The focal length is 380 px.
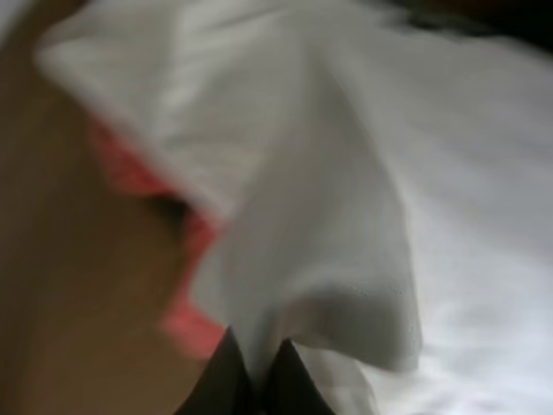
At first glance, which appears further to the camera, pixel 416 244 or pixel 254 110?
pixel 254 110

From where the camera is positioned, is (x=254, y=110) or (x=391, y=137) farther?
(x=254, y=110)

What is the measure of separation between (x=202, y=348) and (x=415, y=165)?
17.6 centimetres

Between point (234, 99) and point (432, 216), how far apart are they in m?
0.14

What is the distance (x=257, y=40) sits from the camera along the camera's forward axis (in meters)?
0.24

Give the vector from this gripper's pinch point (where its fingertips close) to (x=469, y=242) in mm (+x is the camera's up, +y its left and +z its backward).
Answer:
(15, -112, -116)

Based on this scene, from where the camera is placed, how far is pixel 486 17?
0.686 ft

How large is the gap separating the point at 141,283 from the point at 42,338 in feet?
0.35

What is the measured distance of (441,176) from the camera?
0.21 metres

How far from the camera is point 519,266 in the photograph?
204 millimetres

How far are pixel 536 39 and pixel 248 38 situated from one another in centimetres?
16.0

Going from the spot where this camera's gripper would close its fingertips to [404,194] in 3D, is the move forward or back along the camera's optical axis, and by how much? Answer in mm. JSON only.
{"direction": "forward", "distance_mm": 124}

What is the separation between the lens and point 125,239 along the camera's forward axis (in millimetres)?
274

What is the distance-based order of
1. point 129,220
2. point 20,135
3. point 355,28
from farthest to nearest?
point 20,135 > point 129,220 > point 355,28

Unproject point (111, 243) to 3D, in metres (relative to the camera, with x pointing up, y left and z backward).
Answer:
(-0.028, 0.126, -0.277)

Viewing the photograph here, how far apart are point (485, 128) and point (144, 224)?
22.5 centimetres

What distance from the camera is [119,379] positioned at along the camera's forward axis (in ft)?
0.88

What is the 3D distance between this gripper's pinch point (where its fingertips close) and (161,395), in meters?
0.21

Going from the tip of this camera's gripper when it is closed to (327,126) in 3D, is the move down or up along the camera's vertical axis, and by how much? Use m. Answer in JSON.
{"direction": "up", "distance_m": 0.084}

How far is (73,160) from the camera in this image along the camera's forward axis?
290 millimetres

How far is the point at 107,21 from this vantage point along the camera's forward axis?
0.932 ft

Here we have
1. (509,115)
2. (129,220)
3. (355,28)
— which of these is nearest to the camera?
(509,115)

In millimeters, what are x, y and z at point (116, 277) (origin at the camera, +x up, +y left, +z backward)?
(-52, 120, -274)

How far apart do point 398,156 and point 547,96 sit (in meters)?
0.08

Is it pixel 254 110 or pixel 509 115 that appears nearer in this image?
pixel 509 115

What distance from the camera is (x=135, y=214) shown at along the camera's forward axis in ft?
0.89

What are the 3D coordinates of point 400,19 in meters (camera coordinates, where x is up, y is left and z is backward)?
(0.109, -0.071, -0.219)
